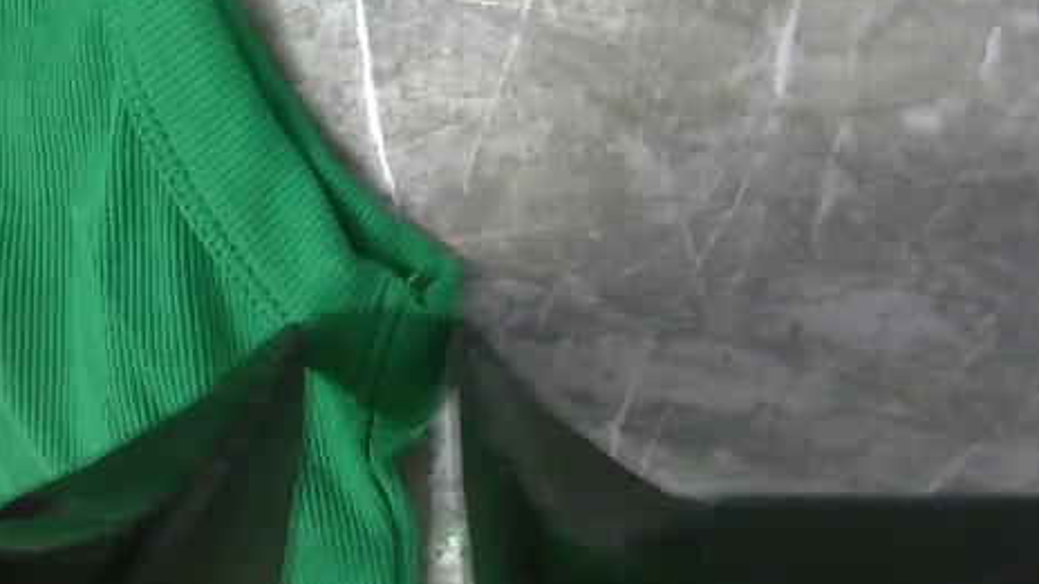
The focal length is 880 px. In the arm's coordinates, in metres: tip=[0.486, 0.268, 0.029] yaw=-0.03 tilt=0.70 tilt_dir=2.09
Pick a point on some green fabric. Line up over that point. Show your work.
Green fabric: at (5, 184)
Going straight down, the gripper lands at: (383, 341)
Offset right in the image: about -0.077 m
Offset up in the image: about 0.022 m
Image right, in the arm's axes = (cos(yaw), sin(yaw)) = (cos(-0.03), sin(-0.03)) = (1.000, -0.030)
Image up, in the arm's axes = (-sin(yaw), cos(yaw)) = (0.030, 1.000)
Move = offset right * image right + offset up * image up = -0.077 * (1.000, -0.030) + 0.022 * (0.030, 1.000) = (-0.076, 0.024) m
New position = tip + move = (0.486, 0.268) + (-0.076, 0.024) = (0.410, 0.292) m
Distance to move = sqrt((-0.076)^2 + 0.024^2) = 0.080 m
Lined up already (within 0.02 m)? 0.080 >= 0.02, so no
